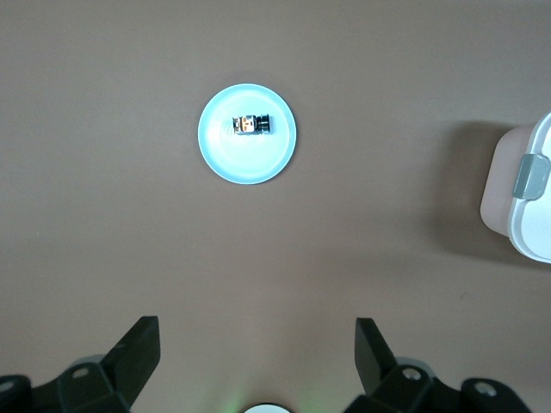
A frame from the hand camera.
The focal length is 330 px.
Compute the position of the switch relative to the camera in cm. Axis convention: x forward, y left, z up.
(61.1, 4.8, 15.7)
